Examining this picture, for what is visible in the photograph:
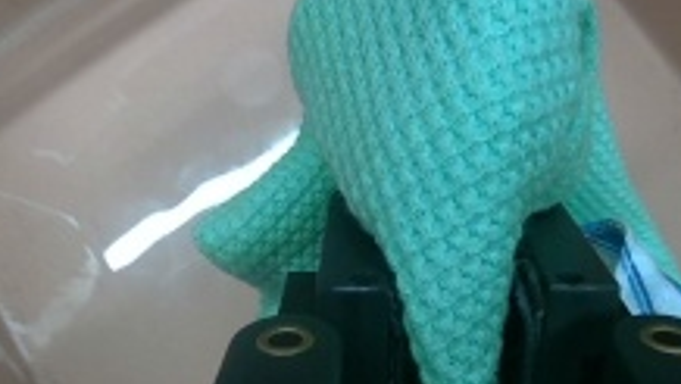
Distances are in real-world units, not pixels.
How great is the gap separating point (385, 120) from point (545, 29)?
2.3cm

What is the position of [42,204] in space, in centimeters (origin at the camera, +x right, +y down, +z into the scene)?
(-7.8, 0.4, 18.5)

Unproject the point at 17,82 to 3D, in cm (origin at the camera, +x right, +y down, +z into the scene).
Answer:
(-8.7, -2.9, 19.3)

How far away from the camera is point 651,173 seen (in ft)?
0.534

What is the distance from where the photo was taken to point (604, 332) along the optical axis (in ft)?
0.261

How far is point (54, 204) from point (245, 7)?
0.237 feet

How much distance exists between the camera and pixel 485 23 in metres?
0.085

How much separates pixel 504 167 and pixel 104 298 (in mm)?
125

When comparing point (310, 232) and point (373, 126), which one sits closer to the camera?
point (373, 126)

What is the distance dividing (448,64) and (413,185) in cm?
1.6

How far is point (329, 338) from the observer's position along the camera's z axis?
7.7 centimetres

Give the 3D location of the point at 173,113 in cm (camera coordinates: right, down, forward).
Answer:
(-4.4, -2.0, 18.4)

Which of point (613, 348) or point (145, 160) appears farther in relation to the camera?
point (145, 160)

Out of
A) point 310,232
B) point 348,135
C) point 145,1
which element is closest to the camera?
point 348,135

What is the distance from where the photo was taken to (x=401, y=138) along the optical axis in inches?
3.52

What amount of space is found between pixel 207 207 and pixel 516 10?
111 millimetres

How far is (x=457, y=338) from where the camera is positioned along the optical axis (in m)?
0.085

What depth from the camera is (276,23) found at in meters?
0.186

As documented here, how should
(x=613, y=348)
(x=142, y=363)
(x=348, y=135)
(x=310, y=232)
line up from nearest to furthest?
(x=613, y=348)
(x=348, y=135)
(x=310, y=232)
(x=142, y=363)

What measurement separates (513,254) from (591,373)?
0.019 m

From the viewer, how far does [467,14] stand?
0.281 feet

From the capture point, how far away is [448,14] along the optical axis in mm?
87

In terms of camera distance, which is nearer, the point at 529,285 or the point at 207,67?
the point at 529,285
